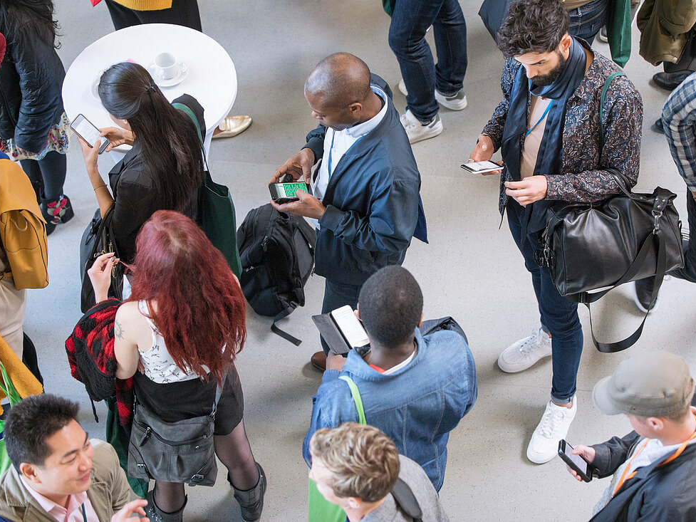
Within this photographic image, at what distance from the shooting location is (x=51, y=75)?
124 inches

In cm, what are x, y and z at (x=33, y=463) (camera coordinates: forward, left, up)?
(157, 75, -48)

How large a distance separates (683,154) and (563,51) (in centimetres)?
68

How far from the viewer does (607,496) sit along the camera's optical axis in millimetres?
1971

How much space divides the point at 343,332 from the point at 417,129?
258 cm

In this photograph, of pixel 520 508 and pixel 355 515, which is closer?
pixel 355 515

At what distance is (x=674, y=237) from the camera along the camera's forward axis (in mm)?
2306

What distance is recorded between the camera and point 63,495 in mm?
1659

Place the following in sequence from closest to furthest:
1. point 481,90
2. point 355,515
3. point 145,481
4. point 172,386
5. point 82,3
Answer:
point 355,515
point 172,386
point 145,481
point 481,90
point 82,3

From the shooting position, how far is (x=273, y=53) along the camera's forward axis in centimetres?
491

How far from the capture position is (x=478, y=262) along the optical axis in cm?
356

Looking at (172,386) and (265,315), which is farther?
(265,315)

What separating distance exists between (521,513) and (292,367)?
1.20 meters

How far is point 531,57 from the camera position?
2.12 m

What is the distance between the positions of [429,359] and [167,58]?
2059 millimetres

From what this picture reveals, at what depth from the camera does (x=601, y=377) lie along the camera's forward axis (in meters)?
3.04

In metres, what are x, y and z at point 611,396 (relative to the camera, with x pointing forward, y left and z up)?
(1.62, -0.63, -0.33)

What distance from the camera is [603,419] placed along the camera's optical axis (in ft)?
9.53

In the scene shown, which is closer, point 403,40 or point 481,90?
point 403,40

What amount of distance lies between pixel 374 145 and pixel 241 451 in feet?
3.94

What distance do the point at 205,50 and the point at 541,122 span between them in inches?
67.2

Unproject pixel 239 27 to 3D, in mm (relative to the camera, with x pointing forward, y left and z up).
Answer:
(5148, 845, 1810)

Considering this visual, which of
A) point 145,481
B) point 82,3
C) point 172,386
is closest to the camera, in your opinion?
point 172,386
